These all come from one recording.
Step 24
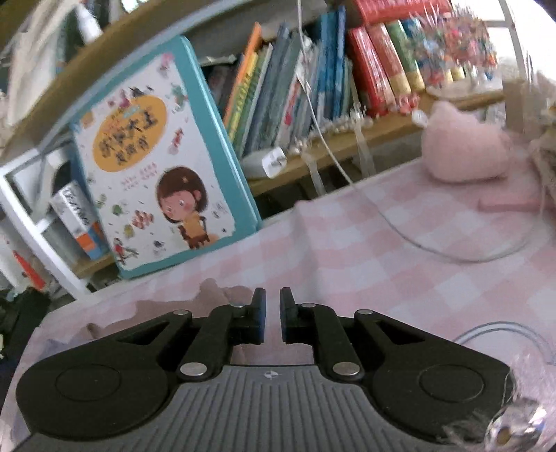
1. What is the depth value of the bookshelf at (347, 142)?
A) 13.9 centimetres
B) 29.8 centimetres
B) 29.8 centimetres
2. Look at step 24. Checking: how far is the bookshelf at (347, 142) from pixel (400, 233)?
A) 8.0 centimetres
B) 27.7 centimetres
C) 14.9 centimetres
C) 14.9 centimetres
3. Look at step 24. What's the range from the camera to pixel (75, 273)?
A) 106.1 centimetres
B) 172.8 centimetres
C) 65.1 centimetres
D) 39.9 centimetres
D) 39.9 centimetres
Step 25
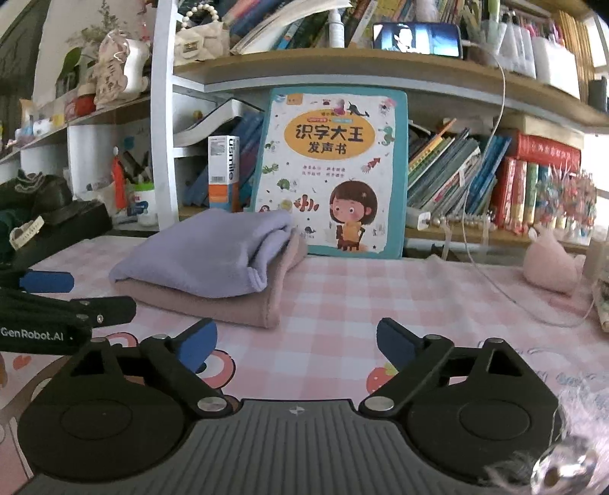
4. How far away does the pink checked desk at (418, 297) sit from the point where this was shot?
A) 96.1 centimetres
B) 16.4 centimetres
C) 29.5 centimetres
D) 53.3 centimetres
C) 29.5 centimetres
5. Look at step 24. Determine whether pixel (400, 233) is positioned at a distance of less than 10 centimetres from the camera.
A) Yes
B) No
B) No
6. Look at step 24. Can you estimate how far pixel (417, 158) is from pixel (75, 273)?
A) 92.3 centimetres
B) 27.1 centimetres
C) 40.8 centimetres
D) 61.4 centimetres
D) 61.4 centimetres
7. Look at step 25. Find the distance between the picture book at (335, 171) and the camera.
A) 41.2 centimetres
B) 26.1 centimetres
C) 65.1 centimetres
A) 41.2 centimetres
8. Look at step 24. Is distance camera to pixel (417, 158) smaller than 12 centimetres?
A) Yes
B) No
B) No
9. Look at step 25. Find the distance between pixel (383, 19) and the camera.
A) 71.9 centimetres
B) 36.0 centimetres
B) 36.0 centimetres
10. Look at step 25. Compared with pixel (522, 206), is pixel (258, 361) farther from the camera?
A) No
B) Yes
A) No
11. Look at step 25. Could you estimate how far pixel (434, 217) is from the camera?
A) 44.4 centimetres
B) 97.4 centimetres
A) 44.4 centimetres
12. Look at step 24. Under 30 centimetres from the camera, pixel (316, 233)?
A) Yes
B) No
A) Yes
